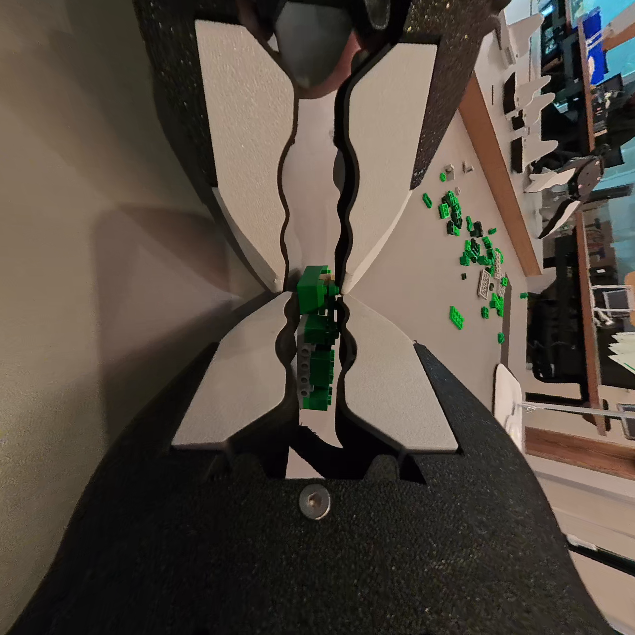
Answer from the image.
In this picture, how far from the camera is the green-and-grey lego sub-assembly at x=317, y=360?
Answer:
approximately 5.0 in
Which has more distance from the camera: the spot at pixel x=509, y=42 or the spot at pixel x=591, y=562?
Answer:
the spot at pixel x=591, y=562
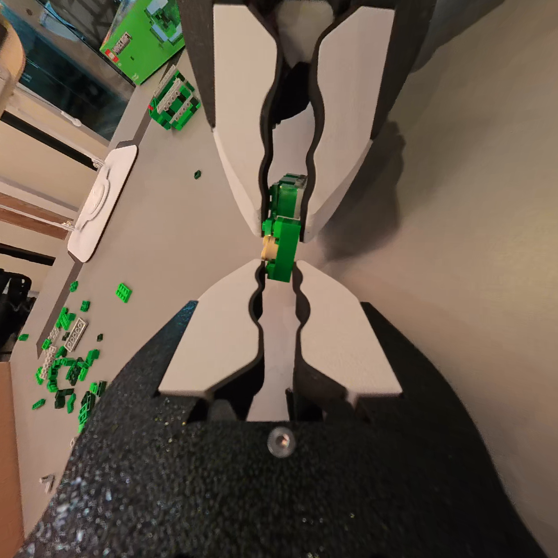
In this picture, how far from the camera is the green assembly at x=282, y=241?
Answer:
approximately 4.7 in
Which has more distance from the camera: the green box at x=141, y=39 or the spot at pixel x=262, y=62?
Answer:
the green box at x=141, y=39
